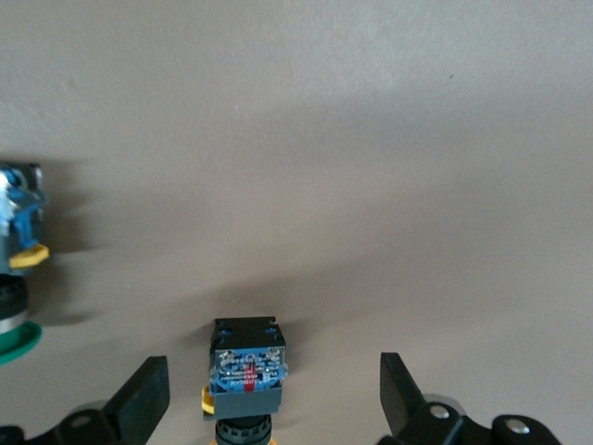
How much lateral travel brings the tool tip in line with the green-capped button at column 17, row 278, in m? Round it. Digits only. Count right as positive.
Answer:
-0.10
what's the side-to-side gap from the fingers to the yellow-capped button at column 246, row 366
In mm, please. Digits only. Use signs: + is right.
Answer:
-15
